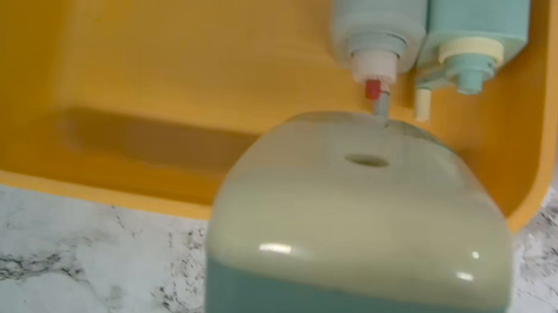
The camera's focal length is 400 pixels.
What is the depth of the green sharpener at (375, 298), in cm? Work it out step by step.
True size ~ 4.7 cm
Edges: (205, 292), (507, 303)
Size in pixels = sqrt((507 - 205)**2 + (303 - 292)**2) = 302 px
Distance = focal length * true size / size in pixels = 400 * 4.7 / 302 = 6.2 cm
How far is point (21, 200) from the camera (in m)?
0.301
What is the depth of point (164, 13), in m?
0.308
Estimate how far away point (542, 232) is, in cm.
26.9
